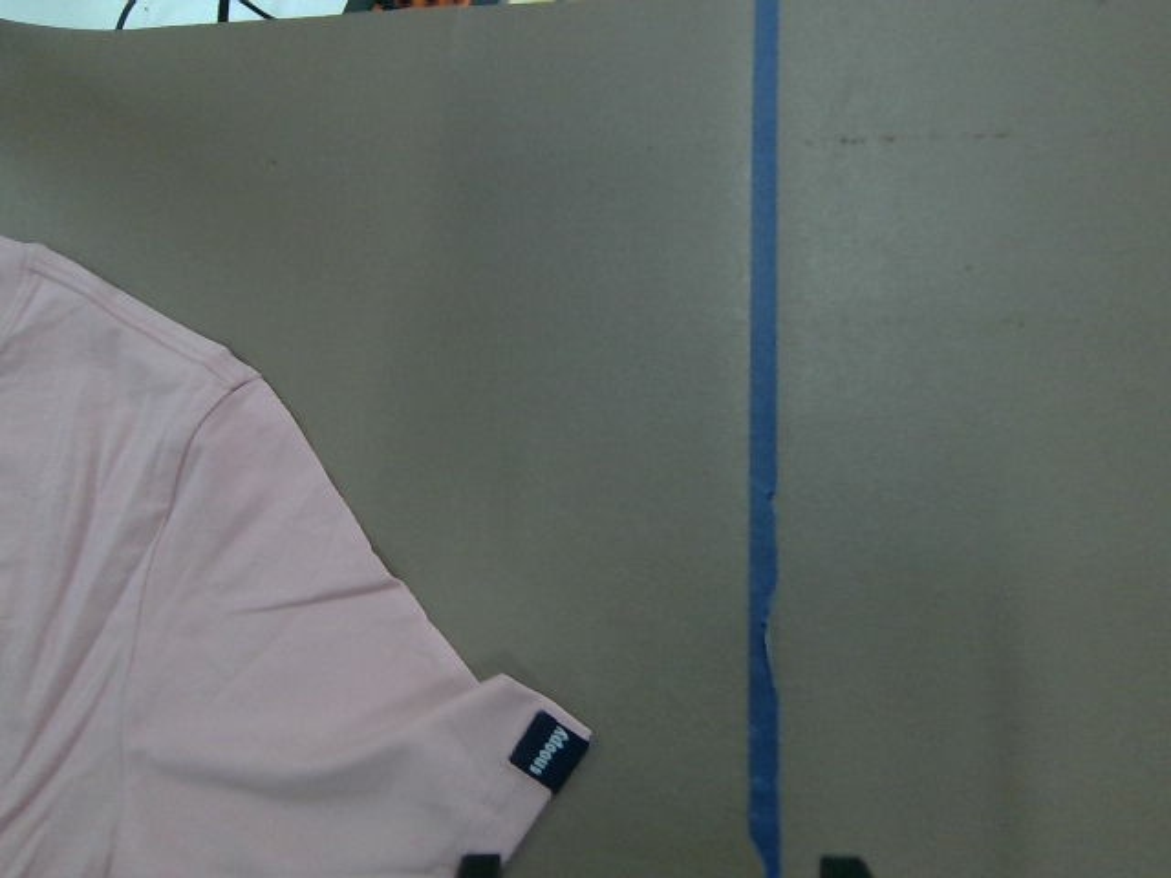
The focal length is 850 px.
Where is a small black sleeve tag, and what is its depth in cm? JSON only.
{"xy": [551, 750], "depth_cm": 29.1}
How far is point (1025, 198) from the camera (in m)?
0.323
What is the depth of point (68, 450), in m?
0.350
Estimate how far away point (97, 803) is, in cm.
30.8
